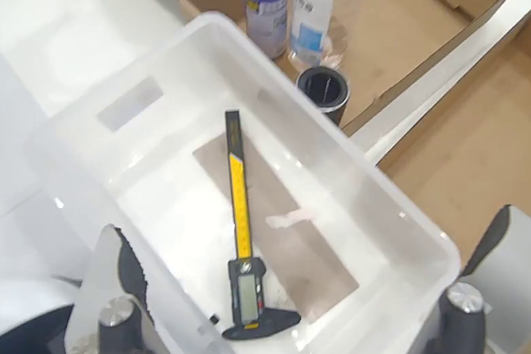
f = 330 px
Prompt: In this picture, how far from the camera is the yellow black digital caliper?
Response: approx. 29.2 cm

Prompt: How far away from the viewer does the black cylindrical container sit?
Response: approx. 31.0 cm

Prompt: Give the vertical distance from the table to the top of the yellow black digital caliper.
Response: approx. 1.7 cm

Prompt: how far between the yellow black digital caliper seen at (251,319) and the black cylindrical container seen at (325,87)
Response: approx. 22.8 cm

